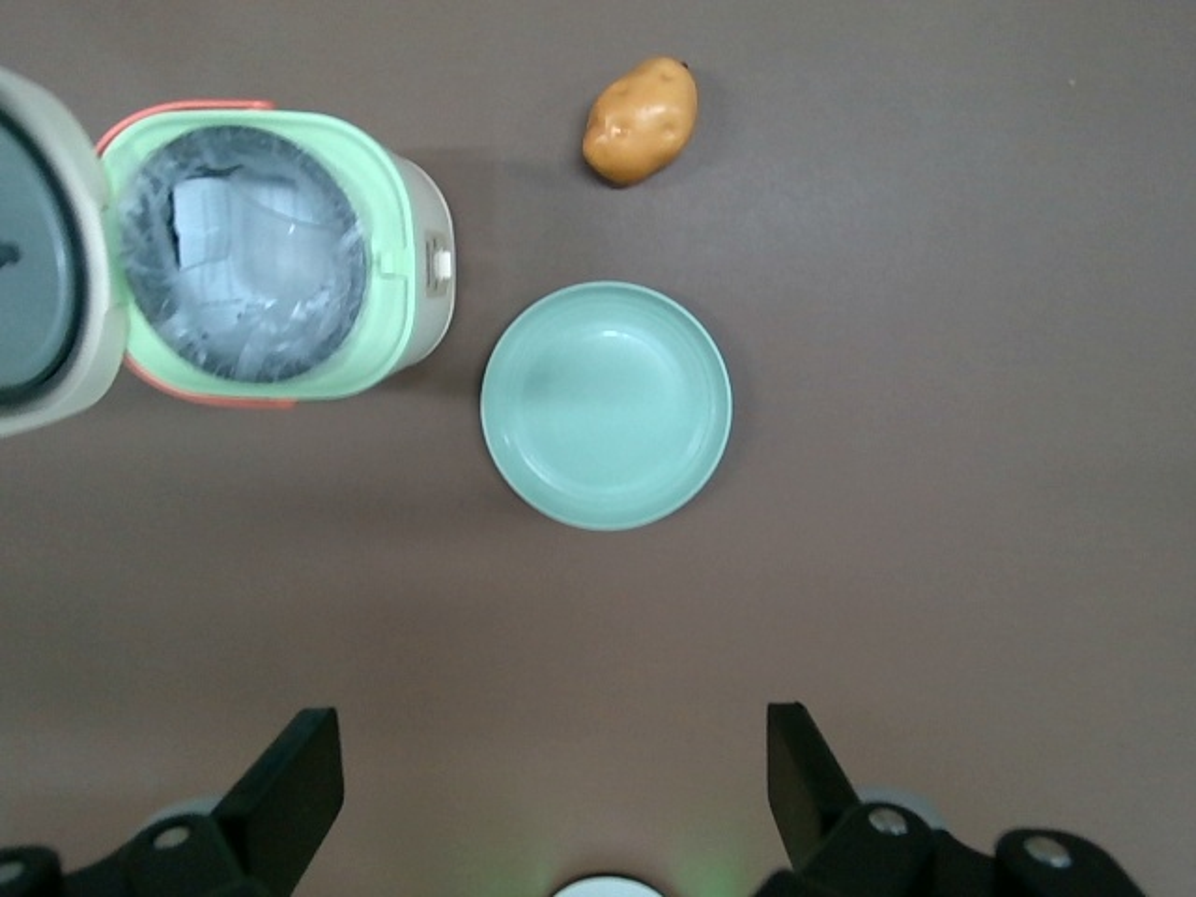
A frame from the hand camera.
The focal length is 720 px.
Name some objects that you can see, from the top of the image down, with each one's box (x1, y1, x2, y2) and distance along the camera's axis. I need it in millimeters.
brown potato: [583, 56, 697, 187]; 493 mm
green and white container: [0, 69, 454, 437]; 401 mm
light green plate: [482, 282, 733, 531]; 590 mm

